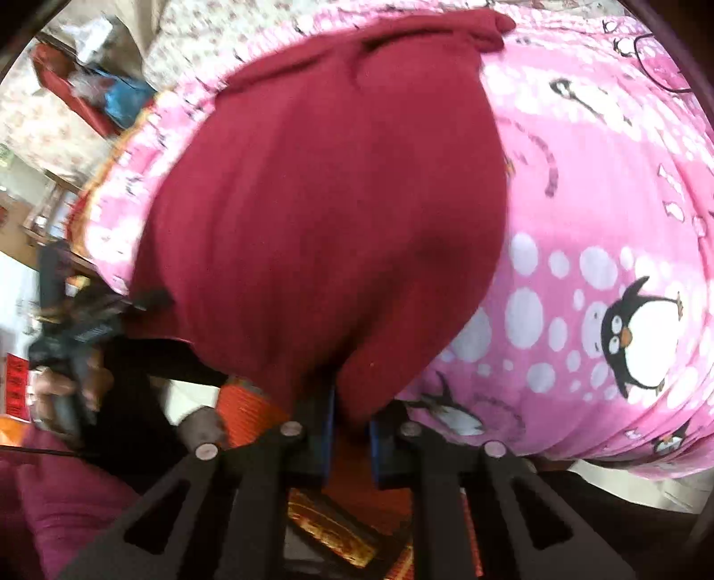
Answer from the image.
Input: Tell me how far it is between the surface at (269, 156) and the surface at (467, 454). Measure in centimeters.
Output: Around 20 centimeters.
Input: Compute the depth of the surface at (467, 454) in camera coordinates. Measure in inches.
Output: 3 inches or so.
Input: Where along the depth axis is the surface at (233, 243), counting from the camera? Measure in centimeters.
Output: The surface at (233, 243) sits about 16 centimeters away.
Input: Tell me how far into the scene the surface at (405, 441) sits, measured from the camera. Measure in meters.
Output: Around 0.08 meters.
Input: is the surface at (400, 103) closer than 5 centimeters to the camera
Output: no
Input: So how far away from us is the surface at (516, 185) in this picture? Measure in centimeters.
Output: Roughly 9 centimeters from the viewpoint.
